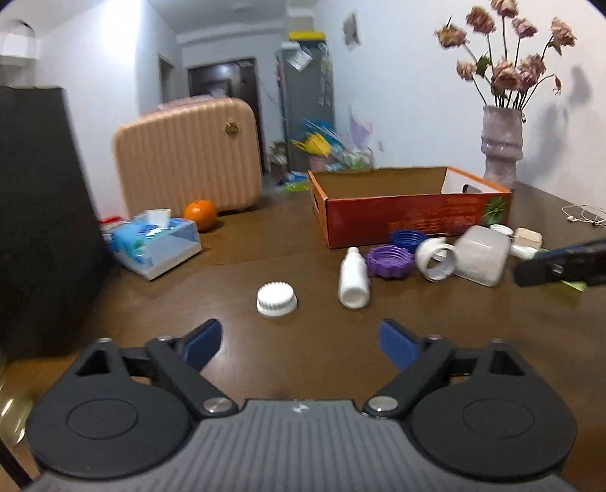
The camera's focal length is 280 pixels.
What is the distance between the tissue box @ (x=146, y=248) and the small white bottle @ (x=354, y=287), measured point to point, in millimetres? Around 267 mm, point to point.
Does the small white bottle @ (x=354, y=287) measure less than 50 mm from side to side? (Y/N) Y
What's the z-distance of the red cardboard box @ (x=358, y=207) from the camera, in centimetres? Close to 36.2 cm.
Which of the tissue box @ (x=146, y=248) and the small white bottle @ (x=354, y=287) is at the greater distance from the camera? The tissue box is deeper.
